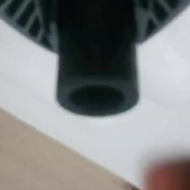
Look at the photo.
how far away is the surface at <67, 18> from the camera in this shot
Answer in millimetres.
About 111 mm from the camera.
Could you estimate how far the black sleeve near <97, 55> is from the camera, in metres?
Somewhere near 0.100 m.
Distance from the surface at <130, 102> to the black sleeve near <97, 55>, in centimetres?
Straight line: 2.6 cm.
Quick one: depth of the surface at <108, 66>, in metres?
I'd say 0.099 m.
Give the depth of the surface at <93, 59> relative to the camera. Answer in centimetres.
The surface at <93, 59> sits about 10.0 cm away.
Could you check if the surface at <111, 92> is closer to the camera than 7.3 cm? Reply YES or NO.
NO
